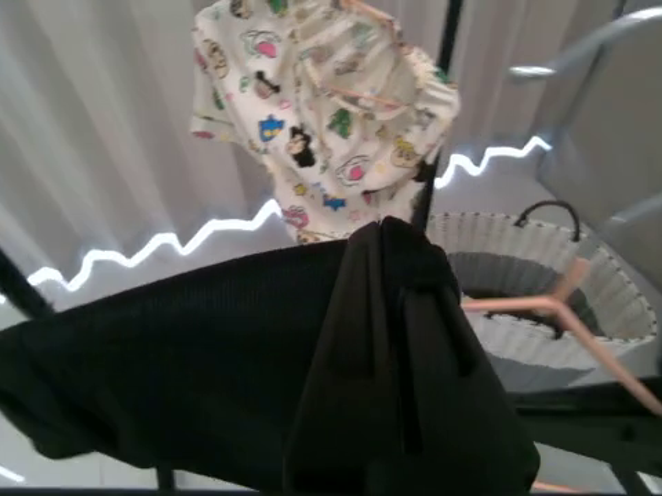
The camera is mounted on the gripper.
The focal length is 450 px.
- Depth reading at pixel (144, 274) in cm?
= 151.8
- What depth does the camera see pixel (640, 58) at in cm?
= 134.4
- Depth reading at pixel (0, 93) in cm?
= 109.1
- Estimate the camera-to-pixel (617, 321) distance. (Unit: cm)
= 98.3
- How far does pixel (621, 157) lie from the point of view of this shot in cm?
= 147.3
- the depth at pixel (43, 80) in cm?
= 109.7
